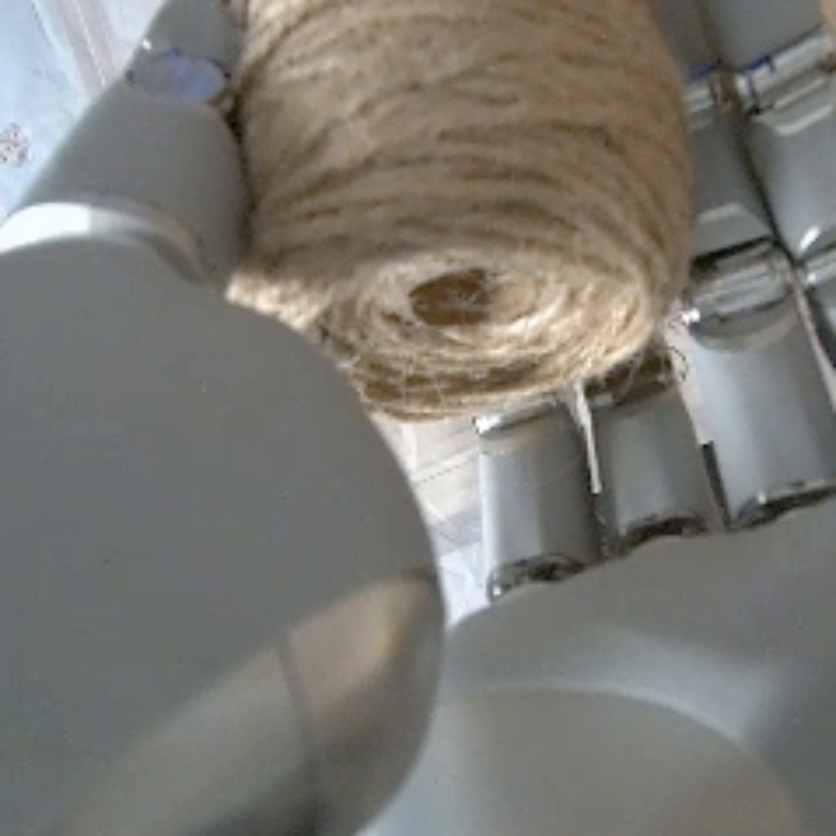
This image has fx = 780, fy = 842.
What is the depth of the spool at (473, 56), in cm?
9.4
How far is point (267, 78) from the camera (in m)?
0.09
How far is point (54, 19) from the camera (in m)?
0.56
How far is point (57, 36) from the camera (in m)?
0.56
